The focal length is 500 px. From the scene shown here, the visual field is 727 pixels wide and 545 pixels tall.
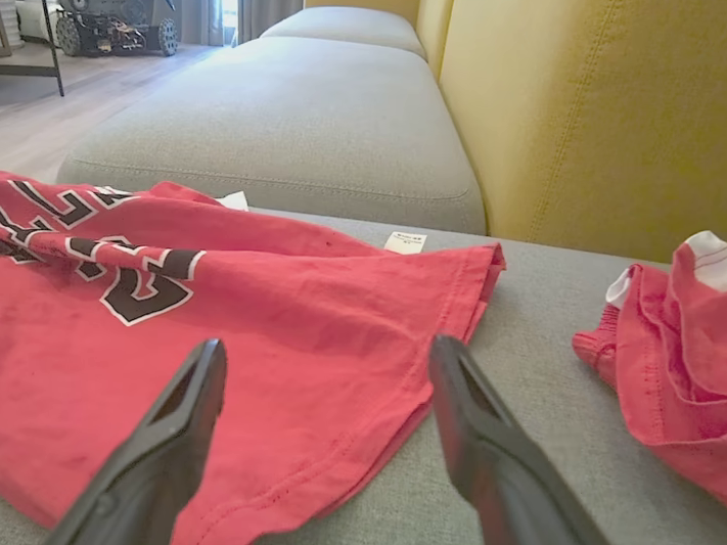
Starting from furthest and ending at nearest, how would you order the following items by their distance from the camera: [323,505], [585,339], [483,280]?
[483,280], [585,339], [323,505]

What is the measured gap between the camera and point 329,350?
0.816ft

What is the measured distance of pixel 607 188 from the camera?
0.541 metres

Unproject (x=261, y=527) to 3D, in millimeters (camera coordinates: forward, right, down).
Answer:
(147, -31, 79)

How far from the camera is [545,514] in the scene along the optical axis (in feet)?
0.219

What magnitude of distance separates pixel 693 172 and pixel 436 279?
14.78 inches

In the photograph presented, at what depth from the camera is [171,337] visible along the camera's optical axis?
24.6 centimetres

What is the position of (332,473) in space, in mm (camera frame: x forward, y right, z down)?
(191, -12, 79)

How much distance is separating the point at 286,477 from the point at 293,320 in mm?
88

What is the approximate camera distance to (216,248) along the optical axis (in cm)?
29.5

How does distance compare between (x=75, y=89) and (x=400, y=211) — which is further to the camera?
(x=75, y=89)

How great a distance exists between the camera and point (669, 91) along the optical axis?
1.616 feet

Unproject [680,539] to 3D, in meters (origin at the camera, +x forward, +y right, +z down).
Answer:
(0.196, 0.124, 0.104)

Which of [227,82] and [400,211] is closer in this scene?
[400,211]

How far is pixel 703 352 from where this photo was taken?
0.733 feet

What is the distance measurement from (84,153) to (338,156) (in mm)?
320

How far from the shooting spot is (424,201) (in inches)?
24.64

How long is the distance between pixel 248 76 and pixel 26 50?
9.203ft

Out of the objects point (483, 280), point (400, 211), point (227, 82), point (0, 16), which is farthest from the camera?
point (0, 16)

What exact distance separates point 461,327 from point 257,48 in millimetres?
1202

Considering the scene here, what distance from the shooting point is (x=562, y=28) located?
0.531 metres

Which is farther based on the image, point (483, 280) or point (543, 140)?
point (543, 140)

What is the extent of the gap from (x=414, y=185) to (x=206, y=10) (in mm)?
3380
